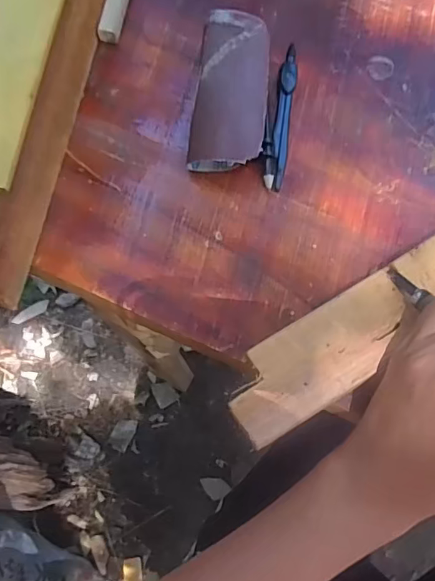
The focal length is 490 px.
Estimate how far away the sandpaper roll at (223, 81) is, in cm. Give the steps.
Endpoints: (244, 12), (221, 172)
Real size ~ 10.6 cm
Size in the image = sqrt((244 - 221)**2 + (172 - 12)**2) = 162 px
Distance from the camera = focal length * real size / size in the image = 490 * 10.6 / 162 = 32.1 cm
